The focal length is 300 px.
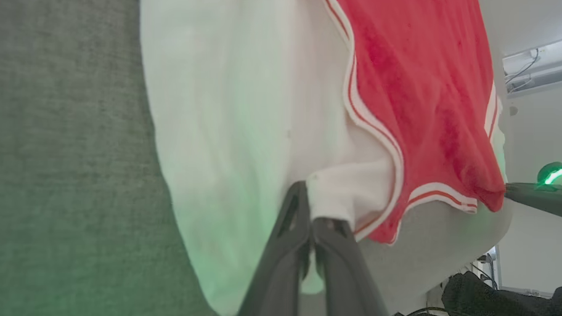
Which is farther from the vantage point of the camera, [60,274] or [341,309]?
[60,274]

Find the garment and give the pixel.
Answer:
(403, 50)

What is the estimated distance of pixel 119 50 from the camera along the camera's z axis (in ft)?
0.315

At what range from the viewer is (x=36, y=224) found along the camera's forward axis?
0.285ft

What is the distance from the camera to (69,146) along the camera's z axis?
0.090m

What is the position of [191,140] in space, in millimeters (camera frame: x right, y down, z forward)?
(-28, -6, 99)

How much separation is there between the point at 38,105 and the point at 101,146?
0.019m

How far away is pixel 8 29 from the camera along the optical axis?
3.15 inches

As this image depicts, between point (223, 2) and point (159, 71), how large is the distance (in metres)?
0.030

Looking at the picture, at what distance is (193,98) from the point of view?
0.323ft

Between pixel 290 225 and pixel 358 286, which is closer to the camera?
pixel 358 286

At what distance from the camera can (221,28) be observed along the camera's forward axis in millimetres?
100

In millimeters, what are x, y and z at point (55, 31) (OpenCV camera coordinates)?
(-62, -35, 86)

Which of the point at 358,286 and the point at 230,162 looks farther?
the point at 230,162

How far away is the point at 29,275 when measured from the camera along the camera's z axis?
8.7cm

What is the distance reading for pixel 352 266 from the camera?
67 millimetres

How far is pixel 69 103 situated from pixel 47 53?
0.046 ft

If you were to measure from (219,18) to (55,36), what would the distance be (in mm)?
45
